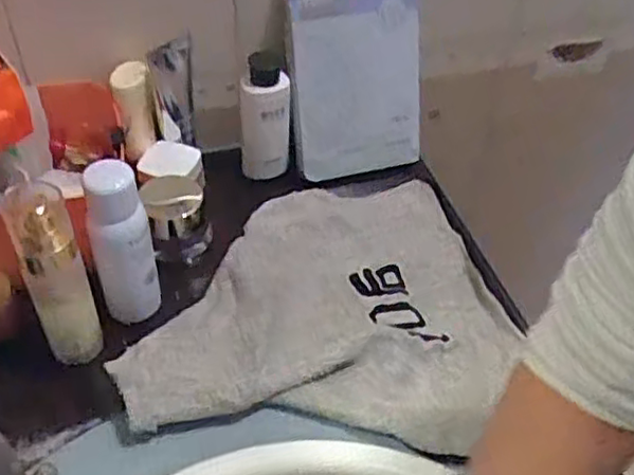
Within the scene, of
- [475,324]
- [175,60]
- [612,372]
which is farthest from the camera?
[175,60]

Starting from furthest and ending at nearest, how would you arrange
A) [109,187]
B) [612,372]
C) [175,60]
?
[175,60]
[109,187]
[612,372]

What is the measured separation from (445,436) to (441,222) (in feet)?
0.772

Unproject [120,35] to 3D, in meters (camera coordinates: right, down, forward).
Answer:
(-0.183, -0.188, 0.641)

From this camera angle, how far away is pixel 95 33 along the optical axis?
640 mm

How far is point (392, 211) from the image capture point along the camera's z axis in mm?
667

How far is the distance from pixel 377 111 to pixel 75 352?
1.179 ft

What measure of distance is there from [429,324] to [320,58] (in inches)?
10.33

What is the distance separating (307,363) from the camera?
0.502 meters

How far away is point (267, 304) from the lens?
55.3cm

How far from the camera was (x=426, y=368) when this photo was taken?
0.524 metres

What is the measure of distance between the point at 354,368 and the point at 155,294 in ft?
0.548

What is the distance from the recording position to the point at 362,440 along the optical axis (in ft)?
1.557

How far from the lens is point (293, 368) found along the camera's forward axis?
1.631 feet

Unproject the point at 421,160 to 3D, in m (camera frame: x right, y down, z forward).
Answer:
(0.109, -0.080, 0.721)

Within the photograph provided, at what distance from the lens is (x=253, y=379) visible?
1.608 ft

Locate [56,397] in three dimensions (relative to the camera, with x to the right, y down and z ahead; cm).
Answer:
(-21.1, 13.0, 56.6)

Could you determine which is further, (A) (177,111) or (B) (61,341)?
(A) (177,111)

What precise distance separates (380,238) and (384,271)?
3.9cm

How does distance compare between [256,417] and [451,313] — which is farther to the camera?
[451,313]

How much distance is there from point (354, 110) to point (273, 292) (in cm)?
21.7

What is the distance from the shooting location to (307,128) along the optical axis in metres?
0.669

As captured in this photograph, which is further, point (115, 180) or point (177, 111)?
point (177, 111)
